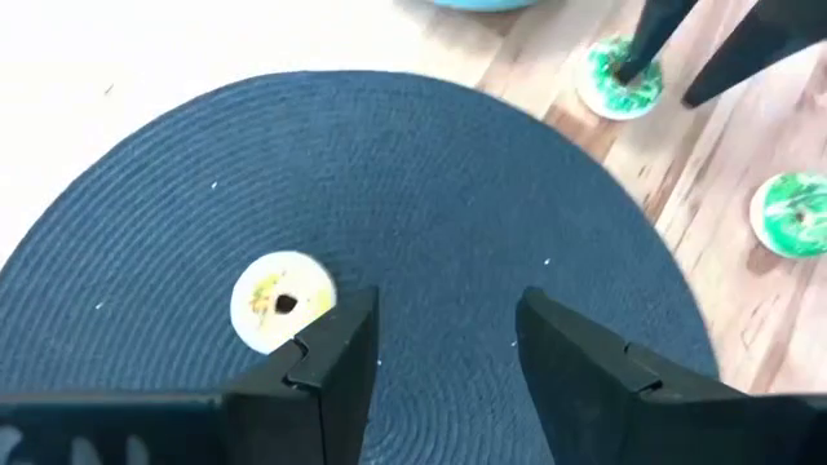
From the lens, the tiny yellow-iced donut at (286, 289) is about 0.207 m away.
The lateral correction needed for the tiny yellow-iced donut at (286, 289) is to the left.
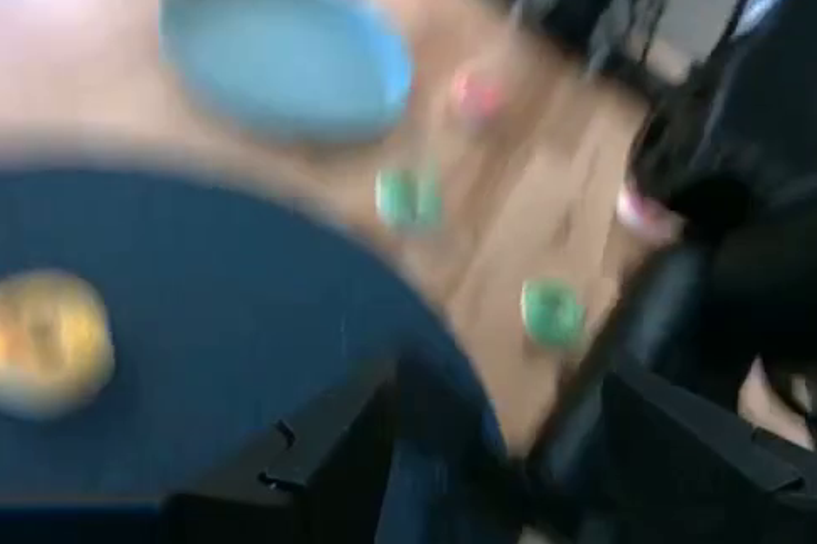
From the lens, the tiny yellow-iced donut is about 0.244 m away.
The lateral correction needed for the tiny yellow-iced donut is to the left.
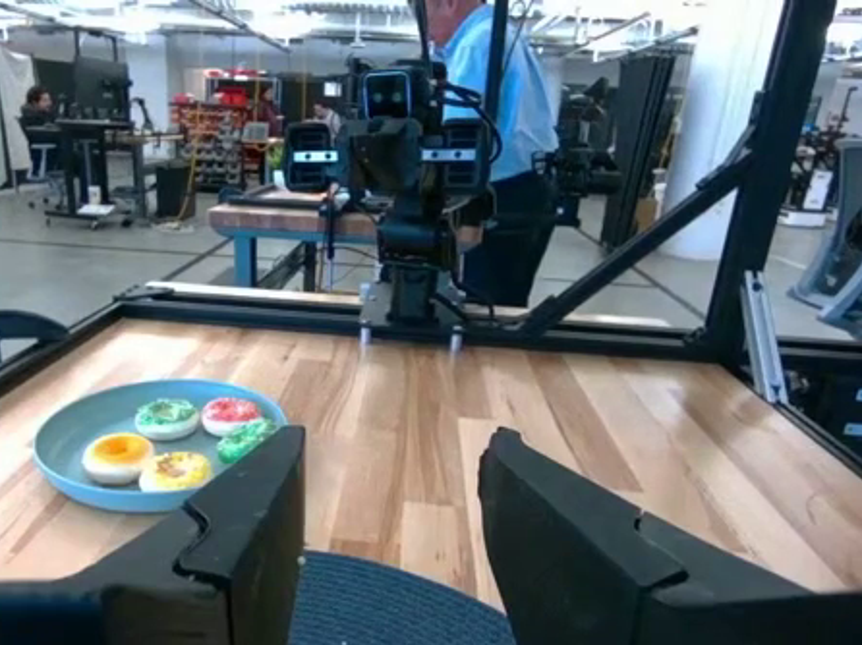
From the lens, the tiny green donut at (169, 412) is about 0.519 m away.
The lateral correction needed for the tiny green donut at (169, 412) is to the left.
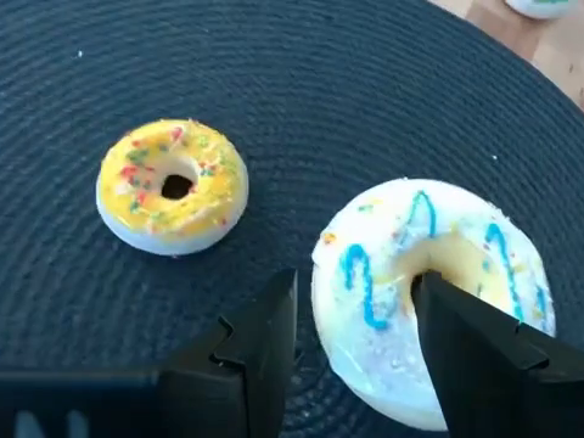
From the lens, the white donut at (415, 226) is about 0.112 m away.
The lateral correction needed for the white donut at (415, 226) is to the right.
